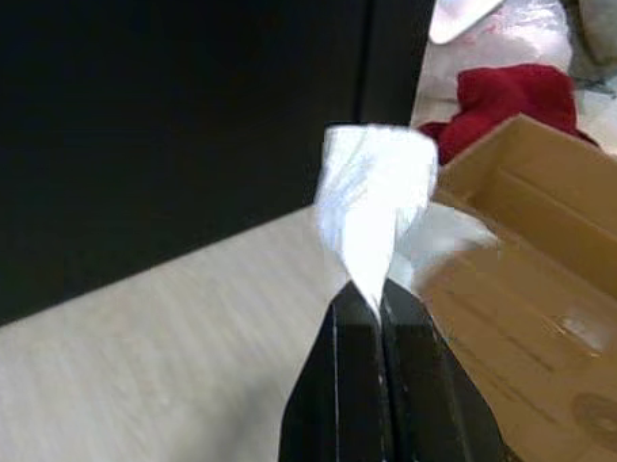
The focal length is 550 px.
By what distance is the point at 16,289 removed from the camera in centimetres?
83.9

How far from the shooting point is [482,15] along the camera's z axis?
1.14m

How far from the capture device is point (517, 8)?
114.4 centimetres

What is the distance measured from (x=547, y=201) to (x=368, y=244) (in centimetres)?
62.9

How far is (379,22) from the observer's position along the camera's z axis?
868 millimetres

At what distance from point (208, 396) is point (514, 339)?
0.45 meters

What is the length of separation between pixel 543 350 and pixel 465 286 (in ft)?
0.32

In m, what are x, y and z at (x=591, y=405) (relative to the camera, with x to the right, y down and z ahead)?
(0.274, 0.169, 0.529)

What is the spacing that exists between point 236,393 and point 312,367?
76.1cm

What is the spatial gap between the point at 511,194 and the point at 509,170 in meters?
0.03

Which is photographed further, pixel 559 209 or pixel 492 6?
pixel 492 6

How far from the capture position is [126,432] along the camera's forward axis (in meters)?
0.77

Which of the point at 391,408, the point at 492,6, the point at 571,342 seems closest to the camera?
the point at 391,408

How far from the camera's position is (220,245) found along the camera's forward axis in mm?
985

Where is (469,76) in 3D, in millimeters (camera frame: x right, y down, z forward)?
(336, -322, 1136)

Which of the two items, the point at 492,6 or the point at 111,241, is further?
the point at 492,6

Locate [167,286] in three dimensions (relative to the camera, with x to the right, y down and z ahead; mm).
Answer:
(-234, 92, 926)

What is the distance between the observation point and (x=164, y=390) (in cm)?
80.7

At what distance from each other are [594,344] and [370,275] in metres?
0.47

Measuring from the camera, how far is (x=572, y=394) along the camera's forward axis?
1.777 ft

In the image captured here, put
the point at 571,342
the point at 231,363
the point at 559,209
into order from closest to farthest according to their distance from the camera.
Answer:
the point at 571,342 < the point at 559,209 < the point at 231,363

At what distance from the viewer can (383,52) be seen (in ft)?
2.98

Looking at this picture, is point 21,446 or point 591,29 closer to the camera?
point 21,446
